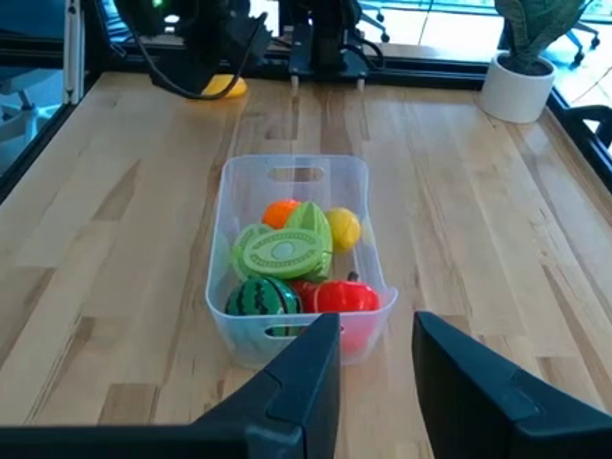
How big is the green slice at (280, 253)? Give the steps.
Actual size ≈ 6.7 cm
Opposite edges: (243, 253), (322, 253)
Size in pixels = 322 - 243 = 79 px
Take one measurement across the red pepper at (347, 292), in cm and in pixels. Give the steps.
Actual size ≈ 4.8 cm
Opposite edges: (315, 292), (375, 292)
Size in pixels = 375 - 315 = 60 px
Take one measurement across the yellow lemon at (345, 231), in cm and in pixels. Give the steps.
Actual size ≈ 3.8 cm
Opposite edges: (339, 208), (350, 248)
Size in pixels = sqrt((350 - 339)^2 + (248 - 208)^2) = 41 px
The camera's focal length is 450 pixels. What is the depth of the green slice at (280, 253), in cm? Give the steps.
Depth = focal length * actual size / size in pixels = 450 * 6.7 / 79 = 38.2 cm
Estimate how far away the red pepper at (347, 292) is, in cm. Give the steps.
Depth = focal length * actual size / size in pixels = 450 * 4.8 / 60 = 36.0 cm
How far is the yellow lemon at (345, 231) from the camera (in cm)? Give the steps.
Depth = focal length * actual size / size in pixels = 450 * 3.8 / 41 = 41.7 cm
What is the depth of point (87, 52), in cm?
70.1
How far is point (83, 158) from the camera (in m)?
0.528
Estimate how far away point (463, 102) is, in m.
0.720
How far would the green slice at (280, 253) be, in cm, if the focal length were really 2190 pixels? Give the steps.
Depth = focal length * actual size / size in pixels = 2190 * 6.7 / 79 = 185.7 cm
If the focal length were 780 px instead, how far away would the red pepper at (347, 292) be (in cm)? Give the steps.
Depth = focal length * actual size / size in pixels = 780 * 4.8 / 60 = 62.4 cm
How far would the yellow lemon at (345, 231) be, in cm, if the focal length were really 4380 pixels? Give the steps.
Depth = focal length * actual size / size in pixels = 4380 * 3.8 / 41 = 406.0 cm
